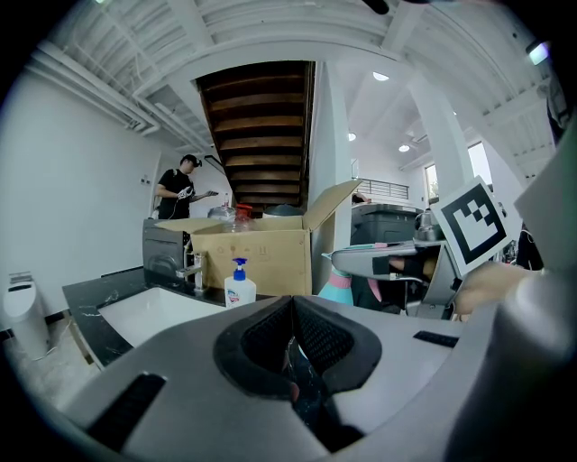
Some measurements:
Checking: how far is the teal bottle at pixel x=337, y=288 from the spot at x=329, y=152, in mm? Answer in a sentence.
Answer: The teal bottle at pixel x=337, y=288 and the spot at x=329, y=152 sit about 958 millimetres from each other.
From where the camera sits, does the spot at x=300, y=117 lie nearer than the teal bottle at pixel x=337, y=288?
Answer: no
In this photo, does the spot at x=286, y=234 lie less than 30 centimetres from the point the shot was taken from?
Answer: no
